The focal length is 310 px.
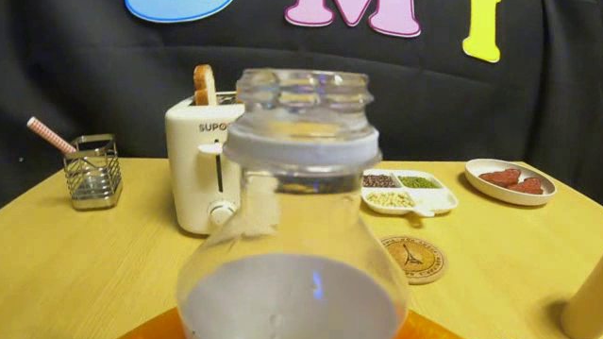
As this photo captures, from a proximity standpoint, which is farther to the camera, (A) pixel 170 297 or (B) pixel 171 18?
(B) pixel 171 18

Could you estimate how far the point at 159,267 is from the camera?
265 millimetres

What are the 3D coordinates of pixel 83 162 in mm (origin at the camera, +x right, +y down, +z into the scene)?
(-290, -10, 339)

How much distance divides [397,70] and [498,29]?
0.453 meters

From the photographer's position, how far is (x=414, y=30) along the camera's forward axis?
0.687 meters

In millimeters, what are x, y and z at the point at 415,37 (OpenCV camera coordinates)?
(299, -392, 697)

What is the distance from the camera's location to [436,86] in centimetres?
75.9

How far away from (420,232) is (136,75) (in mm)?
634

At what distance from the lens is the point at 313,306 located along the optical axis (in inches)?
2.49

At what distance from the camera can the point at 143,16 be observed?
0.528 meters

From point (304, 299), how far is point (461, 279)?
28.1cm

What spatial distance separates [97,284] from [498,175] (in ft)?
2.222

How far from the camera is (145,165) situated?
559 mm

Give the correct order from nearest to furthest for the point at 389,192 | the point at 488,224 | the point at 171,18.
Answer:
the point at 488,224, the point at 389,192, the point at 171,18

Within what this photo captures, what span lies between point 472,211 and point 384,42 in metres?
0.505

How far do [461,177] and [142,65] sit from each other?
0.730 meters

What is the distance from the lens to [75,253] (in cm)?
25.9

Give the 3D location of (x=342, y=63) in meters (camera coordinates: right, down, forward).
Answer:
(0.096, -0.282, 0.678)

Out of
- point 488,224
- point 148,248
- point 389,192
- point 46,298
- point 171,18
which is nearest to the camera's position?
point 46,298

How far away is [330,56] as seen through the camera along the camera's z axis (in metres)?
0.666

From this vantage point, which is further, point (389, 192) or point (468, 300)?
point (389, 192)

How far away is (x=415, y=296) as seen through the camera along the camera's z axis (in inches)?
9.76

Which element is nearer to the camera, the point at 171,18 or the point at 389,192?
the point at 389,192
